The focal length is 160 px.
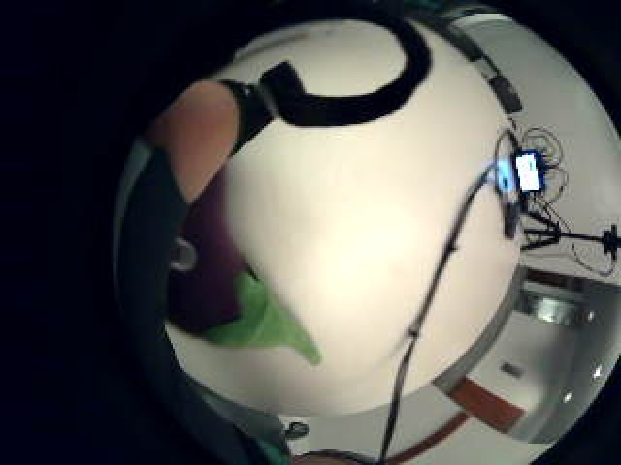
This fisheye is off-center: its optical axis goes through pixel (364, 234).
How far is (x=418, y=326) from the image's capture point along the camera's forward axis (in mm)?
202
